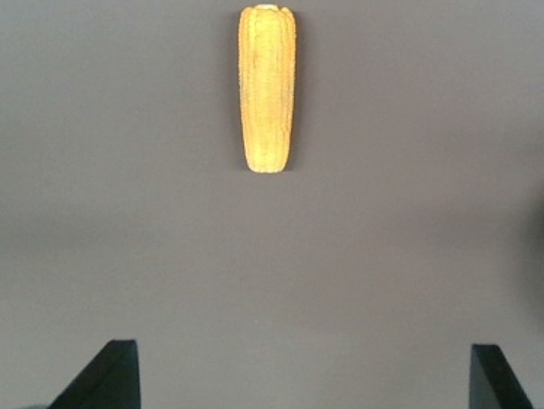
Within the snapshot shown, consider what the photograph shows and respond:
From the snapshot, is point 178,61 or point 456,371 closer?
point 178,61

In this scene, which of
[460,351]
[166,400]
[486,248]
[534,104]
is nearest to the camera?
[534,104]

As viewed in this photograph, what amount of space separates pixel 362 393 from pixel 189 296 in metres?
0.23

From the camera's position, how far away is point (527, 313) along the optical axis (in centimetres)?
60.3

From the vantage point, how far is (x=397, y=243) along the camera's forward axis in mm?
588

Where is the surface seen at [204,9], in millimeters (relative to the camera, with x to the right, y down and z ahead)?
(-63, -183, 525)

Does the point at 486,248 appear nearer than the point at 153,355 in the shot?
Yes

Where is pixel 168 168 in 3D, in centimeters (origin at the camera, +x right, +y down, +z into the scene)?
(-10.2, -3.8, 58.1)

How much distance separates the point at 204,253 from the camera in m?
0.61

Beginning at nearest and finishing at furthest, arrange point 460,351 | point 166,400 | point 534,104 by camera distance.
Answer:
1. point 534,104
2. point 460,351
3. point 166,400

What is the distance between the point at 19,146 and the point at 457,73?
437 millimetres

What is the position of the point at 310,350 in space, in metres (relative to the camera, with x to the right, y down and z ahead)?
(0.045, 0.160, 0.640)

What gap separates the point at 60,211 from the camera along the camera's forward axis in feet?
1.99

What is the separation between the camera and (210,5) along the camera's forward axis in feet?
1.72

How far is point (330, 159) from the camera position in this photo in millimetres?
564

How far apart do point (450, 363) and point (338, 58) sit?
1.189 ft

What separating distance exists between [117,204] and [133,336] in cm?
15.3

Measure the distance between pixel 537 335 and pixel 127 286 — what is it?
1.483 ft

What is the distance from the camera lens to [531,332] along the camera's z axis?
61.0 cm

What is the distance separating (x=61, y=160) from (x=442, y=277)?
0.41 m

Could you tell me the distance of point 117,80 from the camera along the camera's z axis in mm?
556

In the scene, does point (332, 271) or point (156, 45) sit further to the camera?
point (332, 271)

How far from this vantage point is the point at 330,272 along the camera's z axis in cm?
60.6
